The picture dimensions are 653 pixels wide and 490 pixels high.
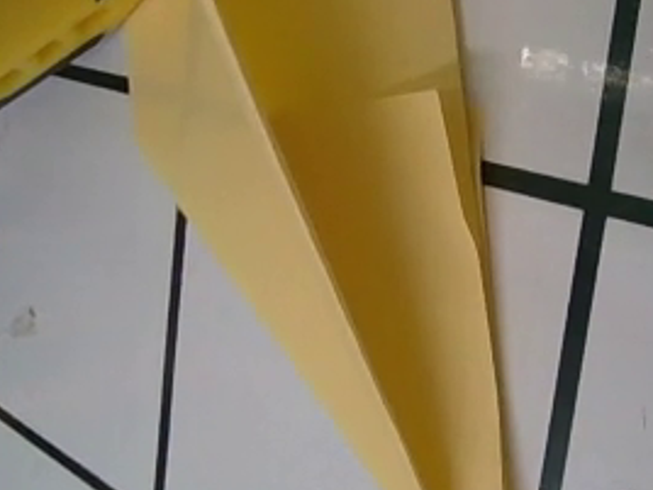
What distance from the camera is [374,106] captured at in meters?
0.168

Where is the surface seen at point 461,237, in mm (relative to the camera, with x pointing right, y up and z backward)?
(22, 1, -158)

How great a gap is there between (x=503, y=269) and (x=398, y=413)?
3.3 cm

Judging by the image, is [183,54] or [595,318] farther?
[183,54]

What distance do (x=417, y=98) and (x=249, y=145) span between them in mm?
47

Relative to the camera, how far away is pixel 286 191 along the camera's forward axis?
0.178m

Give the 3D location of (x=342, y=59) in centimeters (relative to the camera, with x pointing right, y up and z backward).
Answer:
(0.3, 3.3, -17.2)

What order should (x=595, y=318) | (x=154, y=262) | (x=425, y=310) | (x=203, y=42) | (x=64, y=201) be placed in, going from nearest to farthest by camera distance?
(x=595, y=318), (x=425, y=310), (x=203, y=42), (x=154, y=262), (x=64, y=201)

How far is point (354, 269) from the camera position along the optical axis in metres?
0.173

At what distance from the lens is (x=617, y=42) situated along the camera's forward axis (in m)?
0.136

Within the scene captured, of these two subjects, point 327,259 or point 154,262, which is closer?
point 327,259

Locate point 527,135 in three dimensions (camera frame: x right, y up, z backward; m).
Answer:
(0.032, 0.017, -0.149)

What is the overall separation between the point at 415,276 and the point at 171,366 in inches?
3.12

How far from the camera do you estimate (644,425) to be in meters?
0.140

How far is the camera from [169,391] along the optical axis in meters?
0.224

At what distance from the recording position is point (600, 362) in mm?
144

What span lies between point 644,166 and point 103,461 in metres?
0.164

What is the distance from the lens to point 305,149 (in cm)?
17.9

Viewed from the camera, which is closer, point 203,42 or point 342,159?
point 342,159

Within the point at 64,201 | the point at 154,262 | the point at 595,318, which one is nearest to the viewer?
the point at 595,318

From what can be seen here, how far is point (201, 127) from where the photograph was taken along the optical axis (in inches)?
8.14

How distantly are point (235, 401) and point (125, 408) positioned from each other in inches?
1.65

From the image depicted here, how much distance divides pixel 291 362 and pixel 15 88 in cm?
8.6
